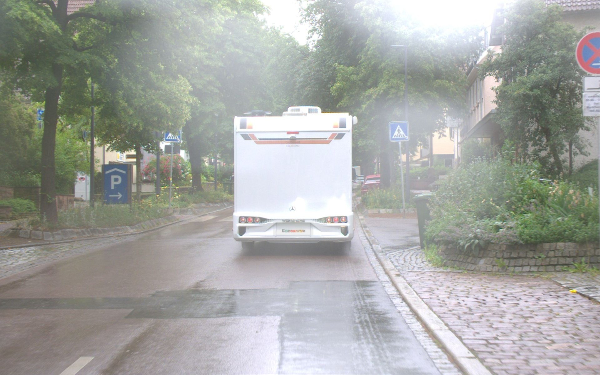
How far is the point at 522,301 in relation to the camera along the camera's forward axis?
12210 mm

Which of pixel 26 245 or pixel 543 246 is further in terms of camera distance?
pixel 26 245

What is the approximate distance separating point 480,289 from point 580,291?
1314mm

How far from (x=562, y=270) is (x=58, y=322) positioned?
6.98 metres

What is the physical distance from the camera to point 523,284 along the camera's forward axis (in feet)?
46.8

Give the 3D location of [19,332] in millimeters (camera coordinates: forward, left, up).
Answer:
(10545, 2745, -1450)

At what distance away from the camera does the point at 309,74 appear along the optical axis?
150 feet

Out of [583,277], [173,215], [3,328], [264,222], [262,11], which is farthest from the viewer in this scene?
[262,11]

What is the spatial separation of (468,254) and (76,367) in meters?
8.72

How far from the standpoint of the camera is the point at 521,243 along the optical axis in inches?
598

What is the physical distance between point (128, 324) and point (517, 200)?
810cm

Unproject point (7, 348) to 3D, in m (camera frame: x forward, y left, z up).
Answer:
(9.58, 2.60, -1.46)

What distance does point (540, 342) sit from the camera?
9441mm

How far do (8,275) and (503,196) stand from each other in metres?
7.97

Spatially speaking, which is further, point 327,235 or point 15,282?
point 327,235

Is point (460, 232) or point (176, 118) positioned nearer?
point (460, 232)

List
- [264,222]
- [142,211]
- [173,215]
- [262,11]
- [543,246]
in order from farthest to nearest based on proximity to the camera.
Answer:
[262,11], [173,215], [142,211], [264,222], [543,246]

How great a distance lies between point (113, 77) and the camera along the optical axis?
29697mm

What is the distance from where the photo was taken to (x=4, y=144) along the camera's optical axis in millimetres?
34998

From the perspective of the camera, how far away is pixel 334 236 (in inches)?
763

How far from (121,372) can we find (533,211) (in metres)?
9.79

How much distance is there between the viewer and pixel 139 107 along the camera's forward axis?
1328 inches

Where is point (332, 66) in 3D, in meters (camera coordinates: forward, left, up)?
(46.92, -1.52, 5.12)
